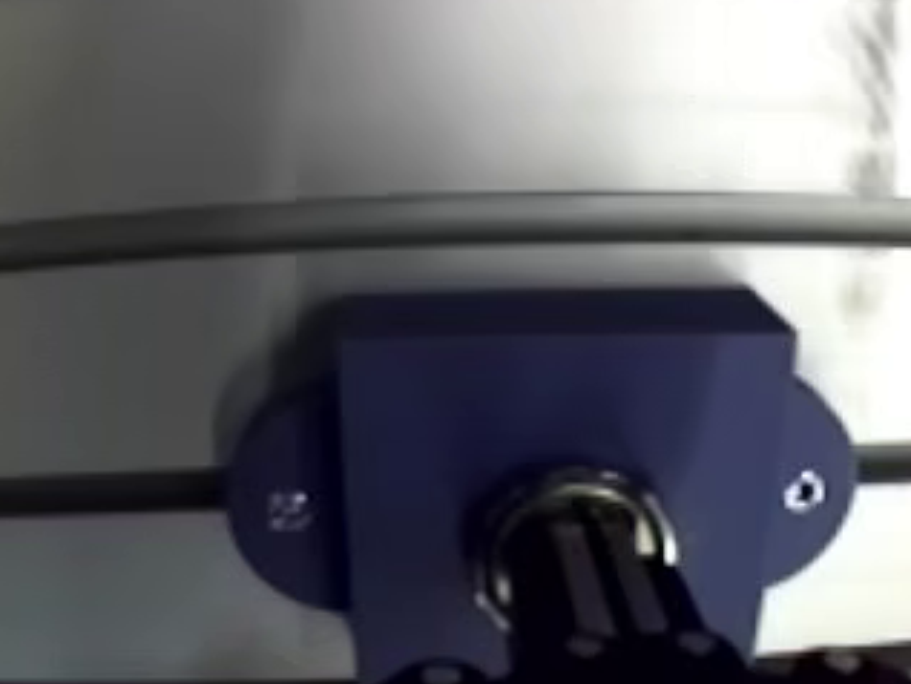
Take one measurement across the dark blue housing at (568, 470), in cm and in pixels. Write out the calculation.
True size ≈ 11.6 cm
Opposite edges: (224, 502), (848, 445)
Apparent size = sqrt((848 - 224)^2 + (502 - 445)^2) = 627 px
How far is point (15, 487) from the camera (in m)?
0.214
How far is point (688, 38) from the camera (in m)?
0.173
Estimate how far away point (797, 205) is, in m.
0.190
